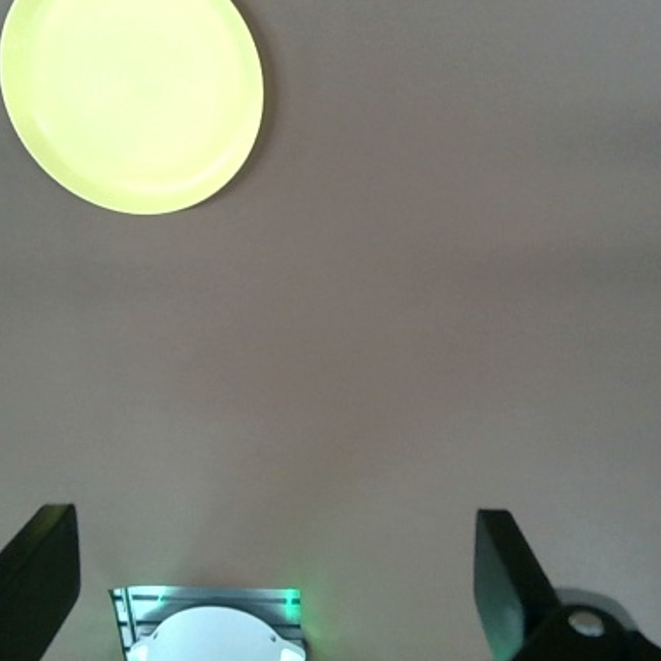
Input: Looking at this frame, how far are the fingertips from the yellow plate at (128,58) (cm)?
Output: 40.2
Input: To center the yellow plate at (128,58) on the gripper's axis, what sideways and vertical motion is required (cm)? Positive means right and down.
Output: [-12.8, -17.9]
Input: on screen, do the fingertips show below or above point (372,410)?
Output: below
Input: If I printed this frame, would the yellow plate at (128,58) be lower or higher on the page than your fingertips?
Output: higher
